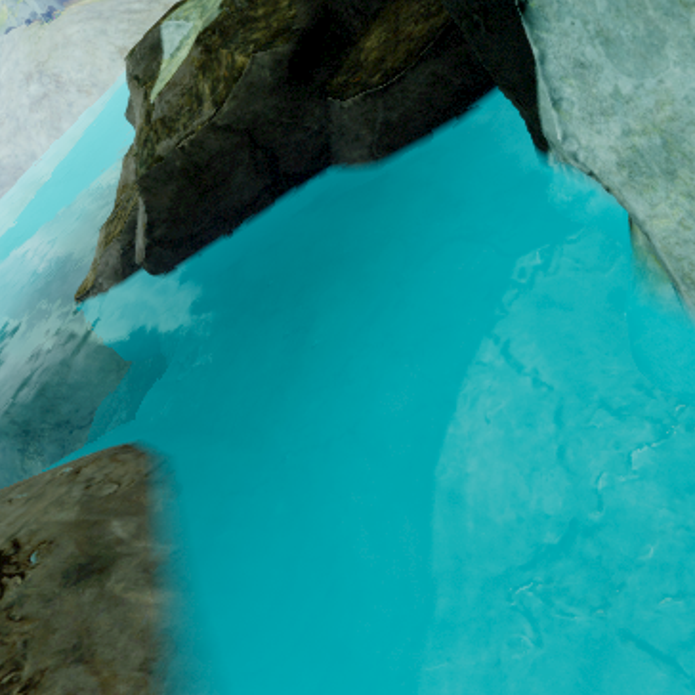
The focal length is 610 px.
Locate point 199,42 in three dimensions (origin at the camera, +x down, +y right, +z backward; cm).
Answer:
(-345, -168, -648)

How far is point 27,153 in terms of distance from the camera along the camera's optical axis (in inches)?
1731

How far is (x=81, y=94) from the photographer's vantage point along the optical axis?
43278mm

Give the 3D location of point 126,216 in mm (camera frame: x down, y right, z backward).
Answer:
(-1868, -3122, -8282)

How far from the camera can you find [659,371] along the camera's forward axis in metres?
3.42

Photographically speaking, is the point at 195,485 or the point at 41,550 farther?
the point at 195,485

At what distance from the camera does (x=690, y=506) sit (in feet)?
10.5

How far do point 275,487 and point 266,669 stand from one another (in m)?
1.33

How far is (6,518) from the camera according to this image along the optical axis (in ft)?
15.6

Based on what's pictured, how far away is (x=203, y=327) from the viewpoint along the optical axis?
7156 mm

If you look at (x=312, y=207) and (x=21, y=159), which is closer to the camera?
(x=312, y=207)

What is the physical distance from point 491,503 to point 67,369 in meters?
27.4

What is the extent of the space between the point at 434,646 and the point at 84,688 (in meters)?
1.91

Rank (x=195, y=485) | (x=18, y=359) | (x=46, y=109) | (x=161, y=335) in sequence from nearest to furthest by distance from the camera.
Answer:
(x=195, y=485)
(x=161, y=335)
(x=18, y=359)
(x=46, y=109)

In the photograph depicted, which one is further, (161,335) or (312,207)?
(161,335)

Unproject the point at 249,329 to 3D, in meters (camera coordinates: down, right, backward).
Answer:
(-0.22, -1.05, -6.39)

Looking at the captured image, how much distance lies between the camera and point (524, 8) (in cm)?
225

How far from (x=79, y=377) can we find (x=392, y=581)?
26761 millimetres

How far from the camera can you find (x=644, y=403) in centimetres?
357

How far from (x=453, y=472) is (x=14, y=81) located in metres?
54.7

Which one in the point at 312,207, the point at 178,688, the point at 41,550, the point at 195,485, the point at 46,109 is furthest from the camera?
the point at 46,109

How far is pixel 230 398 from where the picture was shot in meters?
5.74

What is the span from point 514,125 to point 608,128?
3.39 metres
